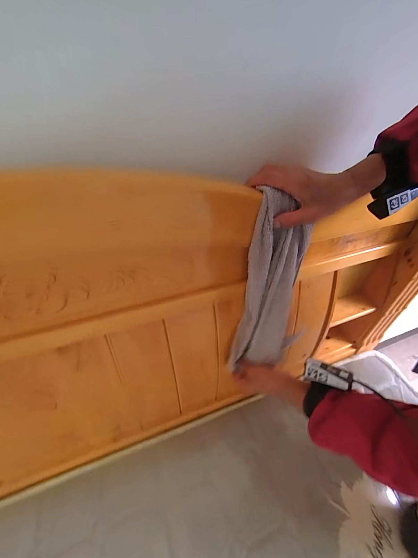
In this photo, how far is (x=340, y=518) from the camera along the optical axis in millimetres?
502

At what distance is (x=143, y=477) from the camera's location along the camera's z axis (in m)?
0.545

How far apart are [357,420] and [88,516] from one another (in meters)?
0.556

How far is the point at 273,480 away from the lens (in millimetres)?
549

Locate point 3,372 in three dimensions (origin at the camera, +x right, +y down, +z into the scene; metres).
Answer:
(-0.301, 0.137, 0.360)

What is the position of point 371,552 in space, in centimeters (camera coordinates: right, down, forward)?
(31.0, 52.0, 46.8)

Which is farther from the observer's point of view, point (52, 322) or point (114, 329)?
point (114, 329)

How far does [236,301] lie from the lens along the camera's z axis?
45.3 centimetres

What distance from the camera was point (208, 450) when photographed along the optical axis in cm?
59.1

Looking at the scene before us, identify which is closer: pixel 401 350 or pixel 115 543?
pixel 115 543

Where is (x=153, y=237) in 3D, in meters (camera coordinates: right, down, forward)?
(-0.072, -0.054, 0.318)

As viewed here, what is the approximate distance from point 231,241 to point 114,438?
1.727 feet

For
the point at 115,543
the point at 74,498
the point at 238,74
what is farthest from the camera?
the point at 74,498

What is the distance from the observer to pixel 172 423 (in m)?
0.616

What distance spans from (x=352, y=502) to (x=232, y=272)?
22.18 inches

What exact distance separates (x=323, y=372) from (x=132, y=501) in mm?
481

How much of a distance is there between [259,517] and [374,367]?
0.511 metres

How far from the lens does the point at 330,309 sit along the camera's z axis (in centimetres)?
57.6

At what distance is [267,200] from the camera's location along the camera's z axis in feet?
1.104

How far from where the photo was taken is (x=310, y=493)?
1.749 ft

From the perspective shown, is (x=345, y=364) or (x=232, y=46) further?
(x=345, y=364)

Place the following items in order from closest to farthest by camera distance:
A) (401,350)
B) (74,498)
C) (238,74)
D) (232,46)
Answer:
(232,46) → (238,74) → (74,498) → (401,350)

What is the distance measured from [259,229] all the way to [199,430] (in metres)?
0.535
